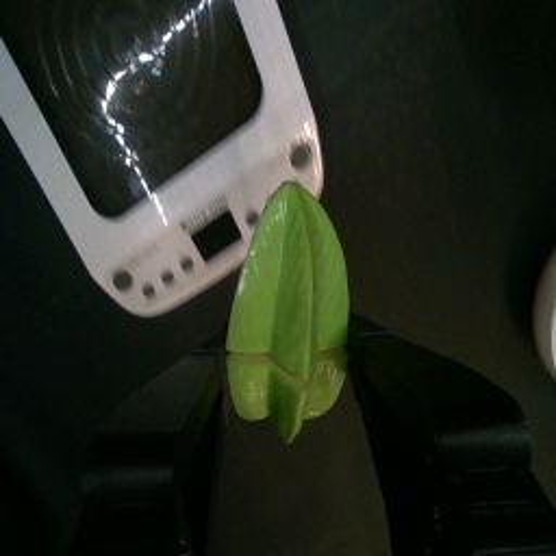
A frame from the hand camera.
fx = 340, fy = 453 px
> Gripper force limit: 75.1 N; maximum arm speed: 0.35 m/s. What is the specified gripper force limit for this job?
The specified gripper force limit is 75.1 N.
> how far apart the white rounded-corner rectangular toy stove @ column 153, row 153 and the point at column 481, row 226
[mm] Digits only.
225
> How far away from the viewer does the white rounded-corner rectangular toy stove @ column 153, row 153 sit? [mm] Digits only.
201
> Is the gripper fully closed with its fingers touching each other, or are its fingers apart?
The gripper's fingers are apart.
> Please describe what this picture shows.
A black gripper is positioned around a glossy green ribbed object above a dark surface, with a white-framed, dark-panelled appliance nearby and part of a pale object at the right edge.
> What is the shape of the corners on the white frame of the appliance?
Rounded
